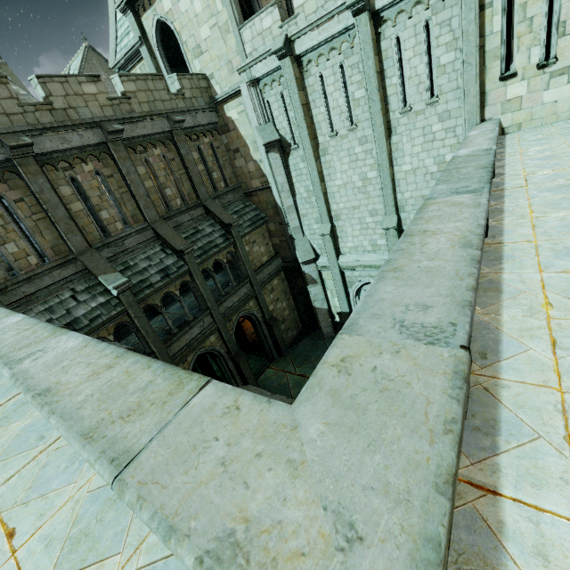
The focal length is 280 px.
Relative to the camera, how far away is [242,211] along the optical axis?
1667 cm

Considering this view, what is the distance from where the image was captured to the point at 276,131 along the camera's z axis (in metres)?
14.3

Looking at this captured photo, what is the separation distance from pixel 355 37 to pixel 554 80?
22.4 feet

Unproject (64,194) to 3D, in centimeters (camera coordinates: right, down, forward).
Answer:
(-808, -332, 1045)

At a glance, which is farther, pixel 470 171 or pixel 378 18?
pixel 378 18

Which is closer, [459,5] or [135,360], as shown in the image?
[135,360]

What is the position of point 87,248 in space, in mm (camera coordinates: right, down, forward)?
(-7501, -1405, 10836)

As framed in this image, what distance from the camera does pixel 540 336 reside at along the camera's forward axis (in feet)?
7.53

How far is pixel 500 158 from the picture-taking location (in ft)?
24.6

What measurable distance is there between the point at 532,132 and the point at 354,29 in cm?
736

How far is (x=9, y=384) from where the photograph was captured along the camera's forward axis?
446 centimetres

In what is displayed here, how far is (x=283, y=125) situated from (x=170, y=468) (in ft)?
51.3

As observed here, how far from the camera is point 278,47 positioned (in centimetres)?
1172

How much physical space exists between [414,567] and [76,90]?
1489 centimetres

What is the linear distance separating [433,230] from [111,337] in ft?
37.6

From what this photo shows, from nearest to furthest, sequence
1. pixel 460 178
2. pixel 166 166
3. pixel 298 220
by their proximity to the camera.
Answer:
pixel 460 178, pixel 166 166, pixel 298 220

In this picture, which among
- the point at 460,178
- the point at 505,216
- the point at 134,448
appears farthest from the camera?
the point at 460,178

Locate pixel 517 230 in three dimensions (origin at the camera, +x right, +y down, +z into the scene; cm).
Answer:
(320, -76, 393)

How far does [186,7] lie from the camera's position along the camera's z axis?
44.9 feet

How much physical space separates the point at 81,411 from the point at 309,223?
1490cm

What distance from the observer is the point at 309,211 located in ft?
51.9

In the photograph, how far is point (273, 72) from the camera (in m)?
13.2

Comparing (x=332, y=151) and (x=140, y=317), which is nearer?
(x=140, y=317)
